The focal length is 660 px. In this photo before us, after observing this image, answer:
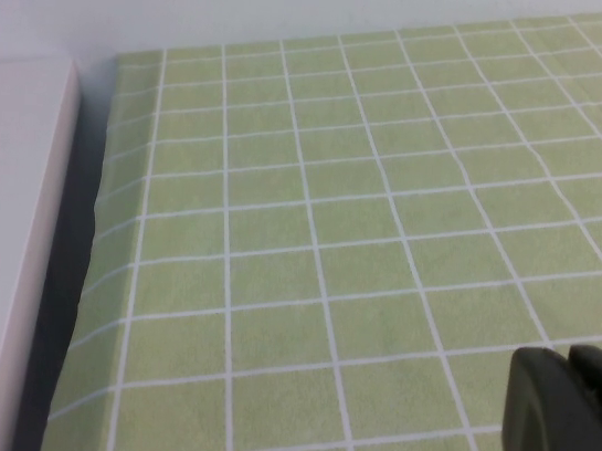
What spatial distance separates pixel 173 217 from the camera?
0.40 m

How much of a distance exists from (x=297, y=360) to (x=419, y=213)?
5.14 inches

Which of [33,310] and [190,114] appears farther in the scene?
[190,114]

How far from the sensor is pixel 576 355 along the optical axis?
10.7 cm

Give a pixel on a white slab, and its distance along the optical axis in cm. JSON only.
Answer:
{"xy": [3, 231], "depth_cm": 39.8}

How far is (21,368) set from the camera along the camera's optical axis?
340 millimetres

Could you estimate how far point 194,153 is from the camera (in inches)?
17.91

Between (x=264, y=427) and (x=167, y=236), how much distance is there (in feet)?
0.47

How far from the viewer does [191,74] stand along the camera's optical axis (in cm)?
54.4

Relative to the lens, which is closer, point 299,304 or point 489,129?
point 299,304

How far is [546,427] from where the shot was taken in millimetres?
86

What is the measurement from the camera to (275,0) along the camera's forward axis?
0.57 m

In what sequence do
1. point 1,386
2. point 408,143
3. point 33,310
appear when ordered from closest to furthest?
point 1,386, point 33,310, point 408,143

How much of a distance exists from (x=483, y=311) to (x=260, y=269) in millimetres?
118

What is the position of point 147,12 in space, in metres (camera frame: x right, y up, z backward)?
(-0.128, 0.178, -0.561)

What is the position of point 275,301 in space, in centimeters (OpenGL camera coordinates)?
(-1.3, -3.9, -34.4)

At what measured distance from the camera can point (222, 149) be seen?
456 millimetres

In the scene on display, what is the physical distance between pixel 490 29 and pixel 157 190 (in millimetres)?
348
